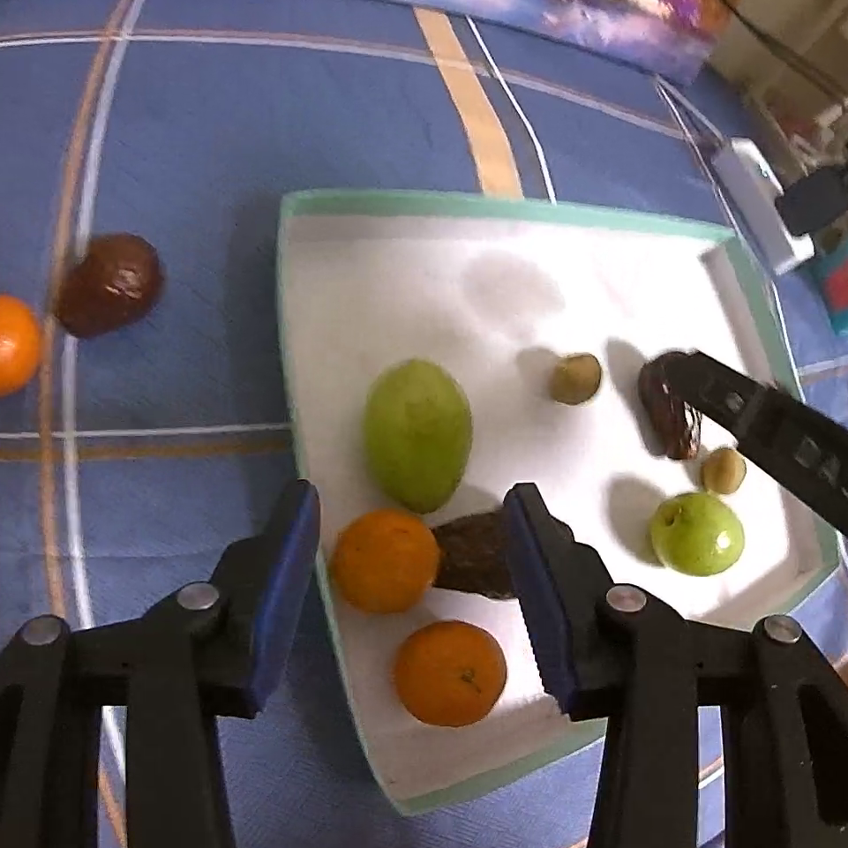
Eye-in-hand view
Looking at the picture, what's the actual width of the small orange near column 384, row 568? -> Maybe 1.3 in.
Where along the depth axis is the dark brown wrinkled fruit near column 114, row 285, counting from the camera? -> Roughly 6.6 in from the viewpoint.
From the round orange near column 452, row 671, how far is the small orange near column 384, row 568? -> They're about 1.6 in apart.
